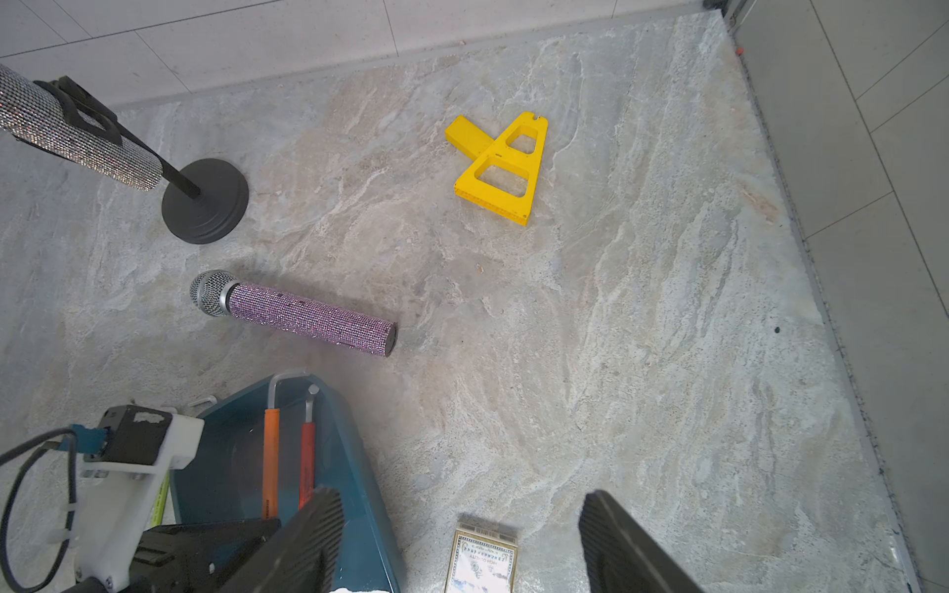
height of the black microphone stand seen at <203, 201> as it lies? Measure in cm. 19.1 centimeters
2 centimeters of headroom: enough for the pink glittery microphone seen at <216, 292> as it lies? no
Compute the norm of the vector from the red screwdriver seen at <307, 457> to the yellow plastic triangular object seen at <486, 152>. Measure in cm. 40.5 centimeters
